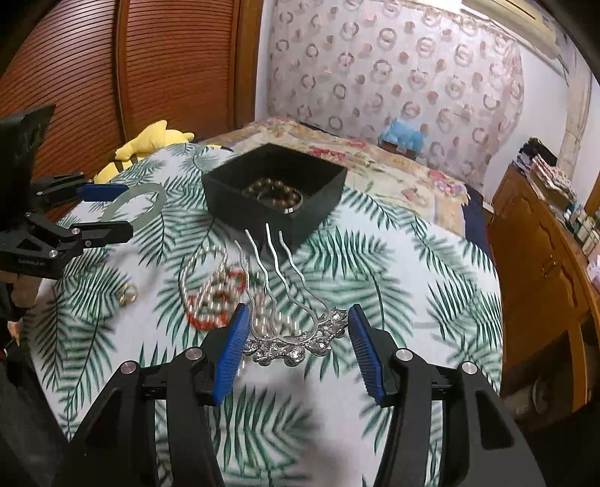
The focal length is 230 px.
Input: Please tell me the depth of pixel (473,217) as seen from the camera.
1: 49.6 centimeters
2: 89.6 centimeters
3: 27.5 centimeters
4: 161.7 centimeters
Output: 2
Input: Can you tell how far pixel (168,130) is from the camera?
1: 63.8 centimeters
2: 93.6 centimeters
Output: 1
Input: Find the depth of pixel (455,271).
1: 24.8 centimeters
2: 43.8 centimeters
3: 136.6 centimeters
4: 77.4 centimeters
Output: 1
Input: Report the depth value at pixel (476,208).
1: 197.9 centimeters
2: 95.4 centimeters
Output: 2
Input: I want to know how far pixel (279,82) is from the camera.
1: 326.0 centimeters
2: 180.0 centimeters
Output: 2
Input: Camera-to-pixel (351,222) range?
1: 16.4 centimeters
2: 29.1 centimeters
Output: 2
